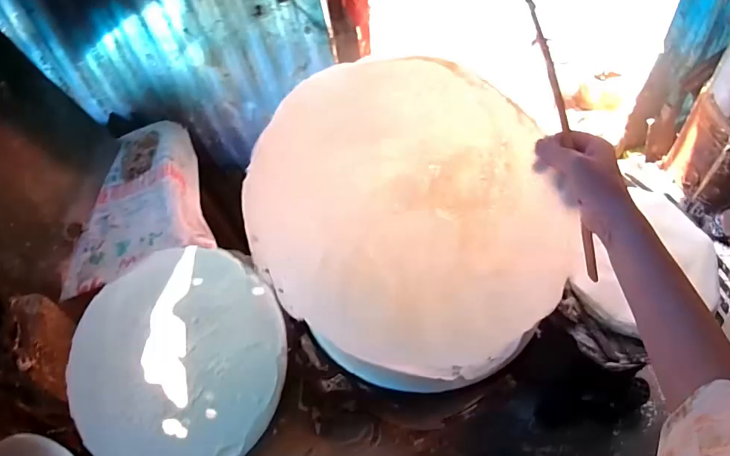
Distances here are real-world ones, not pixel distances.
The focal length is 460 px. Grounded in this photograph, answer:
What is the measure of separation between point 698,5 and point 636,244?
4.810 ft

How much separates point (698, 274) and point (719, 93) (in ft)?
3.201

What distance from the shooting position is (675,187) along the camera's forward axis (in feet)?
5.380

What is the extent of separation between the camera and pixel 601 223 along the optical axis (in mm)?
385

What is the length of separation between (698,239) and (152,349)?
3.384 ft

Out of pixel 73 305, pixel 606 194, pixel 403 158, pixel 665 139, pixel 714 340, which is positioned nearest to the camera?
pixel 714 340

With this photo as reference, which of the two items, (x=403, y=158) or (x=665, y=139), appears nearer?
(x=403, y=158)

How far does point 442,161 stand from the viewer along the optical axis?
45.9 centimetres

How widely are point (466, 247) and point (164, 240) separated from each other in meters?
0.685

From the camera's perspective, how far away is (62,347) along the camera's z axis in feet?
2.560

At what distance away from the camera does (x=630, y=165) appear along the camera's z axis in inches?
69.73

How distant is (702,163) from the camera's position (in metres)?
1.435

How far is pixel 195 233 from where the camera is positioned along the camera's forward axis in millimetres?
952

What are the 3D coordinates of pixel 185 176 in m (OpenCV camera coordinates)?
(-0.452, -0.135, 1.080)

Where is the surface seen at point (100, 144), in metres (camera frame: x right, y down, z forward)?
(-0.659, -0.215, 0.984)

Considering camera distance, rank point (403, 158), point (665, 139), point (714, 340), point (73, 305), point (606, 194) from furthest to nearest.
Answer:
point (665, 139) → point (73, 305) → point (403, 158) → point (606, 194) → point (714, 340)

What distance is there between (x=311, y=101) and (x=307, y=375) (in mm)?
451

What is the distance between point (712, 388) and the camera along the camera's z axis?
27.0cm

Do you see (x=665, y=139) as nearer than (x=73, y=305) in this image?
No

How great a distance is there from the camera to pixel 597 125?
218.7cm

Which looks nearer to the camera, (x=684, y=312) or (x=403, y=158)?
(x=684, y=312)

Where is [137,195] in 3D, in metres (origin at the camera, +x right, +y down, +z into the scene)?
(-0.536, -0.081, 0.980)

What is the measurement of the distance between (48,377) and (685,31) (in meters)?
2.149
